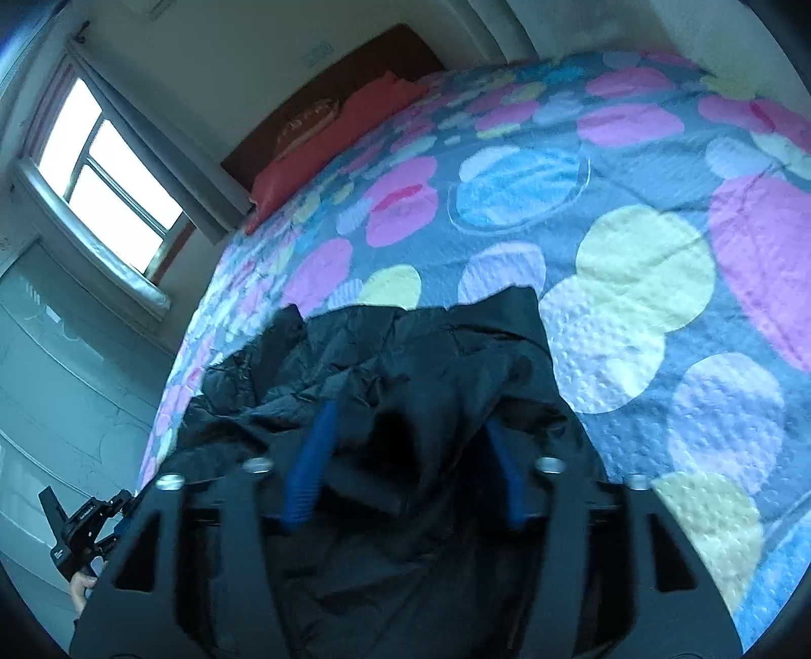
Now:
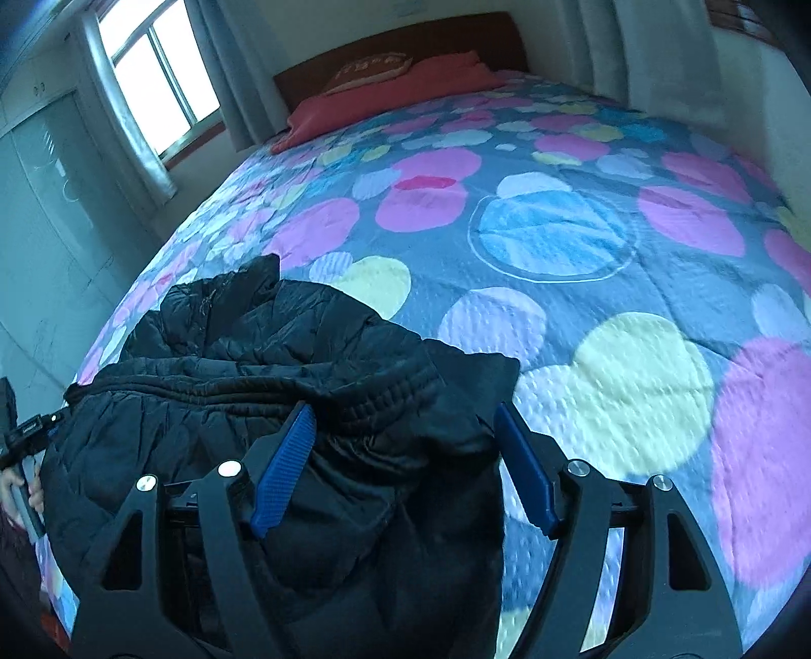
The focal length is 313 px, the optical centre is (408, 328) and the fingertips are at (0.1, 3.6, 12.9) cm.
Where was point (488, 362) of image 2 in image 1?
[508, 295]
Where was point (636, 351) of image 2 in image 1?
[625, 240]
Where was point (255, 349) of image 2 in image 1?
[304, 382]
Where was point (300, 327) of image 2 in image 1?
[339, 346]
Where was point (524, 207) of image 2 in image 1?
[488, 178]
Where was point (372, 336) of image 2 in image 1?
[404, 324]
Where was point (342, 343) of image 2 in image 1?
[381, 341]
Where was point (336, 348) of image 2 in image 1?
[377, 346]
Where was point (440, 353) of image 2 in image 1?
[466, 308]
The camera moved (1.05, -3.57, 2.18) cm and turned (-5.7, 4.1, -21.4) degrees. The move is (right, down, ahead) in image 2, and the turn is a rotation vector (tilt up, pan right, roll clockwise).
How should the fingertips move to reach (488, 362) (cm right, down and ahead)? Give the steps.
Match in image 1: (508, 295)
Lens distortion: small
With the camera's turn undone = (508, 295) rotated by (5.7, -4.1, 21.4) degrees = (496, 299)
Shift in y = 299 - 362 = -63 px
Pixels from centre = 299 - 328 = -29 px
Depth = (focal length * move down - pixels from centre * move ahead) / shift = (313 * (-3.57) - (-29) * 2.18) / (-63) = (-1117.41 - (-63.22)) / (-63) = -1054.19 / (-63) = 16.7 cm
Right of the camera = (x - centre x) * depth / focal length = (488 - 408) * 16.7 / 313 = 4.3 cm
Down from the camera = (y - centre y) * depth / focal length = (362 - 328) * 16.7 / 313 = 1.8 cm
From the fingertips = (right, down, depth) - fingertips = (4.3, 1.8, 16.7) - (0.1, 3.6, 12.9) = (4.2, -1.8, 3.8) cm
Between the fingers? no
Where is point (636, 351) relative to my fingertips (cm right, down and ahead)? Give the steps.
Match in image 1: (625, 240)
Lens distortion: too large to triangulate
Estimated depth ≈ 15.8 cm
Right of the camera ≈ 14.3 cm
Down from the camera ≈ 1.4 cm
From the fingertips = (right, down, depth) - fingertips = (14.3, 1.4, 15.8) - (0.1, 3.6, 12.9) = (14.2, -2.2, 2.9) cm
Between the fingers? no
